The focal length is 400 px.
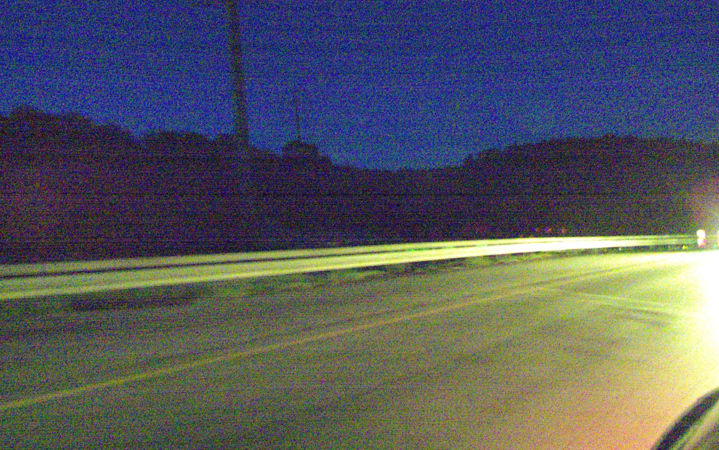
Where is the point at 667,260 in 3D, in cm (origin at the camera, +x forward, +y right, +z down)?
(1590, 1215, 136)

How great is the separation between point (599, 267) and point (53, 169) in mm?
90126

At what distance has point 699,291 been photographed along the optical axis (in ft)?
28.9

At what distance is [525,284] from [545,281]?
876 mm

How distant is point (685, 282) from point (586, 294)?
3.75m

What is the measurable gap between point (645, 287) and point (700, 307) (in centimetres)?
234

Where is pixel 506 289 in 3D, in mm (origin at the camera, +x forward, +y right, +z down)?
(9126, 3315, 1403)

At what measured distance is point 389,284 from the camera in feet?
32.7

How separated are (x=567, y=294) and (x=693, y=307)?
6.69 feet

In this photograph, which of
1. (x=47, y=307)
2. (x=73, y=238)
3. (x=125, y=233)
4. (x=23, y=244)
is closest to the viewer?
(x=47, y=307)

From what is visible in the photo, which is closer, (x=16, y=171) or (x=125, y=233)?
(x=125, y=233)

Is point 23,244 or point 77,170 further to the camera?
point 77,170

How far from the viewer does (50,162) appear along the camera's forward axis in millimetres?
75972

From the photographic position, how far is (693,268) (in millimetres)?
13179

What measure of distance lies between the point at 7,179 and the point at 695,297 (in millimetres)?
100456

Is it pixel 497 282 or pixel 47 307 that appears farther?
pixel 497 282

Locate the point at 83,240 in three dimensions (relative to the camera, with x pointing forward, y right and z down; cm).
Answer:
(4299, -2915, 156)

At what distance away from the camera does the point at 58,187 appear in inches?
2956

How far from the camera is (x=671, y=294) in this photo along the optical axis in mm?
8492

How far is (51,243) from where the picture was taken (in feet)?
119

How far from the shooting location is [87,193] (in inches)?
3065

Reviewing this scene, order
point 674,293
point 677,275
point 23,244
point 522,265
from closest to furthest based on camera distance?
1. point 674,293
2. point 677,275
3. point 522,265
4. point 23,244

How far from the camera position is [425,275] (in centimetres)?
1156
